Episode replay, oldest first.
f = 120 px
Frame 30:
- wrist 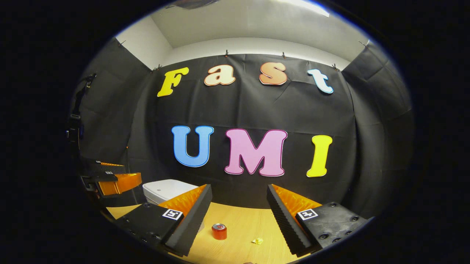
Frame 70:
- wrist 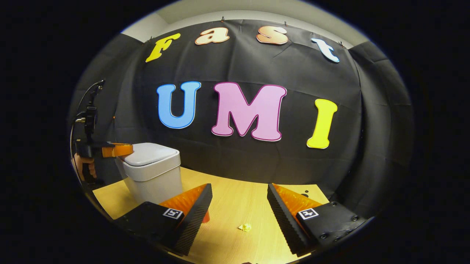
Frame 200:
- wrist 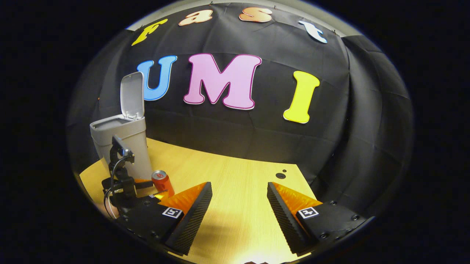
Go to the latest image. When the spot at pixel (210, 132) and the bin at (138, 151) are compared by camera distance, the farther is the spot at pixel (210, 132).
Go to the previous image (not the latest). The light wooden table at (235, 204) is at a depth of 0.455 metres.
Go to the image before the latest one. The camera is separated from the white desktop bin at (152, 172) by 0.240 metres.
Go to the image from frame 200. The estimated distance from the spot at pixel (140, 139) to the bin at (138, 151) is 0.045 metres.
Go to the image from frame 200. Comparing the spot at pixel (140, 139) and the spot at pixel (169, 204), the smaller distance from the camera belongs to the spot at pixel (169, 204).
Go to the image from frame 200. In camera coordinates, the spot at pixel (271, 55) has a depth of 0.400 metres.
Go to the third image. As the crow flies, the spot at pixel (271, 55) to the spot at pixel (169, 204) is 0.638 metres.
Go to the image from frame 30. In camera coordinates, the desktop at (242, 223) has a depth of 0.484 metres.
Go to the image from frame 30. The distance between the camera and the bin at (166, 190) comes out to 0.333 metres.
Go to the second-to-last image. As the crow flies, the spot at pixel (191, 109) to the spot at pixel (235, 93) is 0.254 metres.
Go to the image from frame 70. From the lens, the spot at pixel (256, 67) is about 0.479 metres away.
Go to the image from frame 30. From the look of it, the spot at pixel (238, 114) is 0.677 metres from the camera.
